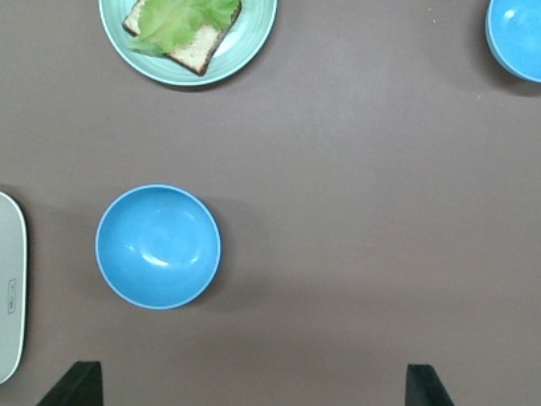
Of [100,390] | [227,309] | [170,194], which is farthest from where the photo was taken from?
[227,309]

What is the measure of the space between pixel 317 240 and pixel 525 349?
276 mm

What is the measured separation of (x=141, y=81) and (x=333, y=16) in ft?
0.773

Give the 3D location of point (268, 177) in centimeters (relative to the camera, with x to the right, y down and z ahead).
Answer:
(-0.2, -3.1, 60.0)

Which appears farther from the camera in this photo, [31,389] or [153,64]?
[31,389]

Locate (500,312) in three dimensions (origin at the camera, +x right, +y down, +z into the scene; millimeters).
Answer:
(270, 128, 596)

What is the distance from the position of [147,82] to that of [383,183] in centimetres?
29.9

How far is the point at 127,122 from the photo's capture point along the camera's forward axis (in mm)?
604

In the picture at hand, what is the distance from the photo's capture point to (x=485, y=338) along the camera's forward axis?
23.58 inches

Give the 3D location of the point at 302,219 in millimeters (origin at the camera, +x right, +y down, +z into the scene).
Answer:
(38, 19, 601)

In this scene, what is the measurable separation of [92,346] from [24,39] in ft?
1.223

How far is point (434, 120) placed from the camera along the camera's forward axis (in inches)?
22.98

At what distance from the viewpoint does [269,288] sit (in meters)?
0.609

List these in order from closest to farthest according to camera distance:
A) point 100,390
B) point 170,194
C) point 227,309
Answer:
point 100,390 < point 170,194 < point 227,309

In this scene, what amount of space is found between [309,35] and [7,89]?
362mm

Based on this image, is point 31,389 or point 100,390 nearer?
point 100,390

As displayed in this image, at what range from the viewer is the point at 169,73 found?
0.583 m

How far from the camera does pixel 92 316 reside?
0.624m

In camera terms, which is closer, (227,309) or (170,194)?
(170,194)

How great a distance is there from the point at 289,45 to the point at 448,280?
1.083 feet

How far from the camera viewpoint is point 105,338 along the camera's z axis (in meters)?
0.625

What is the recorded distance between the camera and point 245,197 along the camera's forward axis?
603 mm

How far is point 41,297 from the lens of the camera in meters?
0.626
